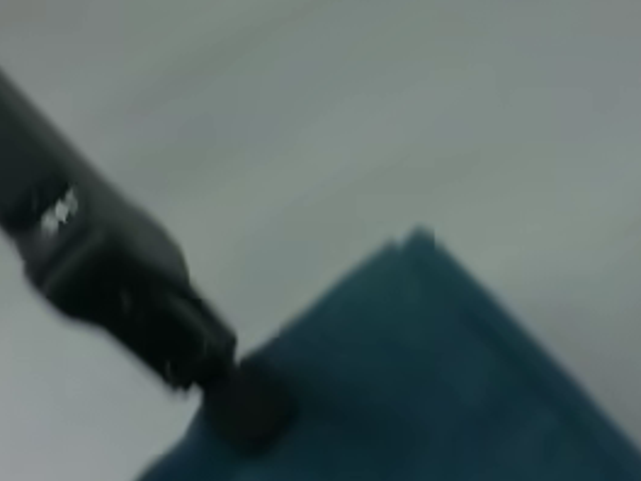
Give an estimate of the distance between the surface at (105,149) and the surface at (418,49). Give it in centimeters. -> My estimate is 15.6 cm.
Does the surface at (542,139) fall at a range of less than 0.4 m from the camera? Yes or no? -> No.
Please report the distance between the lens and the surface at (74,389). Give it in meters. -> The surface at (74,389) sits about 0.554 m away.
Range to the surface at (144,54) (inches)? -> 30.4 in, roughly.
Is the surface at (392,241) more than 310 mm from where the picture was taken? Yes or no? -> Yes.
